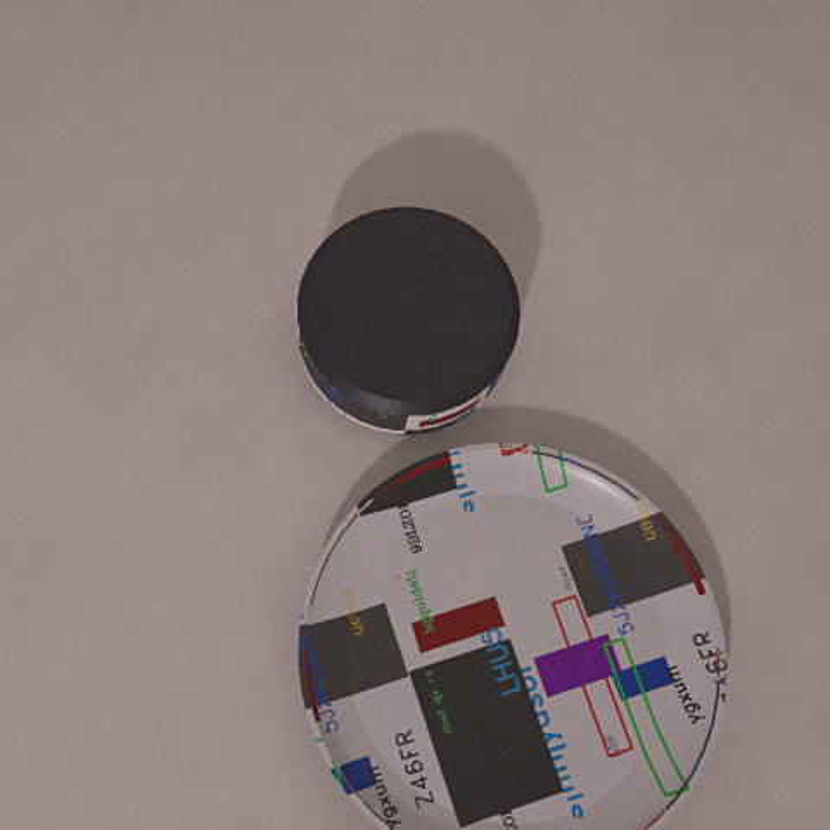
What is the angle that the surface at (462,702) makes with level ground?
About 0 degrees.

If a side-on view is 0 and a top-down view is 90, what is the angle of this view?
About 73 degrees.

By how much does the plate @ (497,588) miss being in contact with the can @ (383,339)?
About 0.01 m.

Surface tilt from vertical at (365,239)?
About 90 degrees.

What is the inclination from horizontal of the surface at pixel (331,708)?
About 28 degrees.

